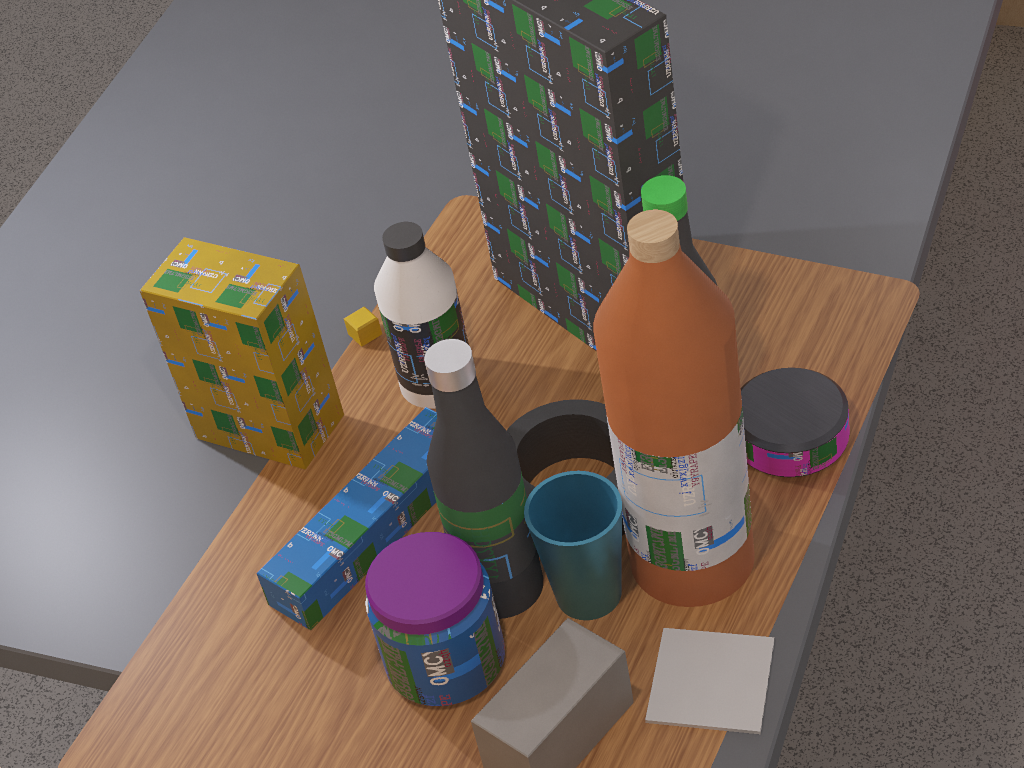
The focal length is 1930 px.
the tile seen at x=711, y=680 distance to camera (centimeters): 128
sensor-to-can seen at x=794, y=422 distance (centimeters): 139
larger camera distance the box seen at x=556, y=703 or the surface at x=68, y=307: surface at x=68, y=307
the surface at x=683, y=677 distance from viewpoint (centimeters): 129
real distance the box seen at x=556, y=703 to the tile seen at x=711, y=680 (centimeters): 12
